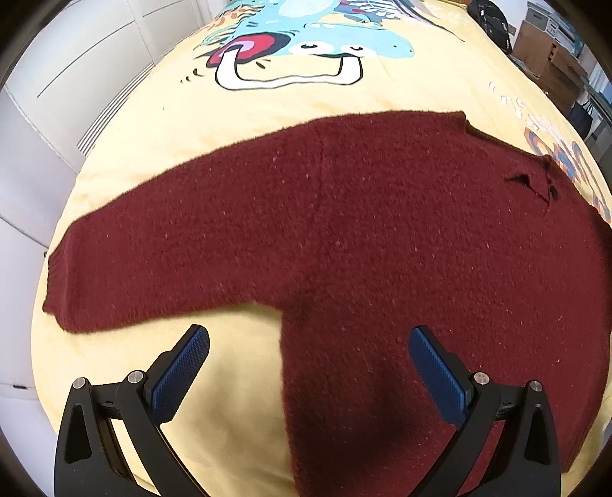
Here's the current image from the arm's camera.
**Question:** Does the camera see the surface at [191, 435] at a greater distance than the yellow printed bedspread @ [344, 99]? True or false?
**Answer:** False.

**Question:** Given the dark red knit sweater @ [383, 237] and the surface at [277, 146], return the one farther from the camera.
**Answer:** The surface at [277, 146].

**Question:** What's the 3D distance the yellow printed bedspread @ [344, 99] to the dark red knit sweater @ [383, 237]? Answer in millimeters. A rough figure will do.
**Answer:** 195 mm.

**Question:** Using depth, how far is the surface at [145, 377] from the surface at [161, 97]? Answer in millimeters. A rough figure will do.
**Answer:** 492 mm.

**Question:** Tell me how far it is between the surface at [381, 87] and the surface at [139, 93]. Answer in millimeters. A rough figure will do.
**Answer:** 551 mm.

